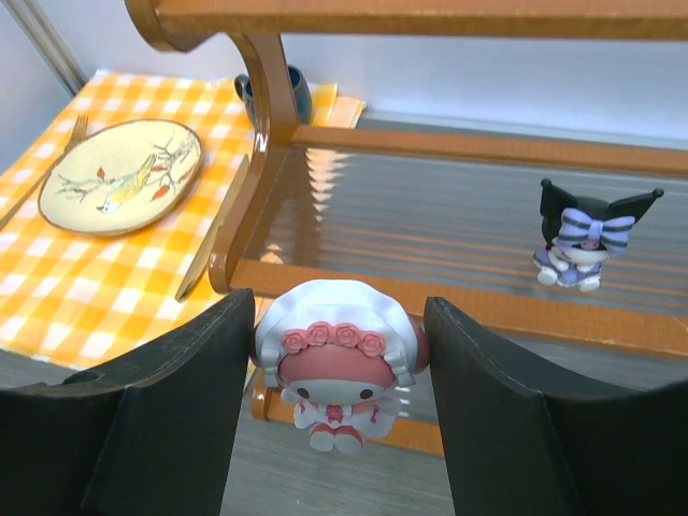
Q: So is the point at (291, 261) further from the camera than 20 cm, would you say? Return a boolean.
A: True
